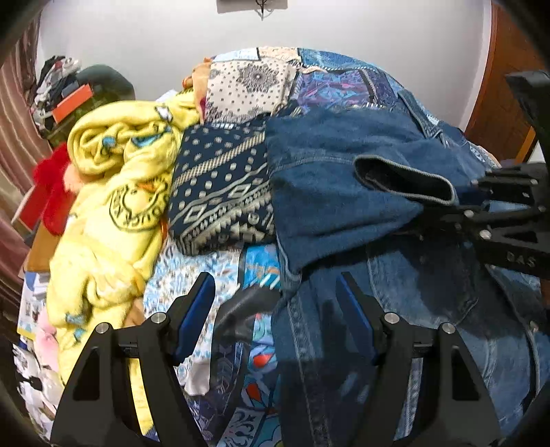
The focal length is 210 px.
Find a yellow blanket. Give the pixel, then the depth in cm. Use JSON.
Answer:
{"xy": [113, 193], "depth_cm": 23.7}

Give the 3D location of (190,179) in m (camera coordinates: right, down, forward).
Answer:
(-0.103, -0.051, 0.239)

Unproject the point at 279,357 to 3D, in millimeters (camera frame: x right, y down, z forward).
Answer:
(4, 110, 147)

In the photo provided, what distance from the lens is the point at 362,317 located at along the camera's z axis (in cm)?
7.4

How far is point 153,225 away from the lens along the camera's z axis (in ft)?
0.743

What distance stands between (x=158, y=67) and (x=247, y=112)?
118.5 centimetres

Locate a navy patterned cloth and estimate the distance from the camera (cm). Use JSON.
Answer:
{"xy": [220, 193], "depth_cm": 23.1}

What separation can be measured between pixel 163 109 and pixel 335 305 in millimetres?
391

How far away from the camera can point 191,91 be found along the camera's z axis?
1.268ft

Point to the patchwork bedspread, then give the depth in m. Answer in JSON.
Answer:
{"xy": [248, 79], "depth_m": 0.412}

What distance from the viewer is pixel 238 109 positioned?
0.406 meters

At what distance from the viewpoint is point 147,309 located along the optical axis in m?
0.186

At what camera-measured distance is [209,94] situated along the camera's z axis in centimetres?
37.8

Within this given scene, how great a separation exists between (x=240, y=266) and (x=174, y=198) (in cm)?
11.1

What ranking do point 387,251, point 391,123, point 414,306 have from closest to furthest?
point 414,306 < point 387,251 < point 391,123

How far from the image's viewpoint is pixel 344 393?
108 millimetres

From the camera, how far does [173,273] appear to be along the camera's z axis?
0.213 metres

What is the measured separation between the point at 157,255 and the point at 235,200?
0.120 metres

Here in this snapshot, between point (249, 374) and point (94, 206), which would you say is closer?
point (249, 374)

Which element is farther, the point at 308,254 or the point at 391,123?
the point at 391,123
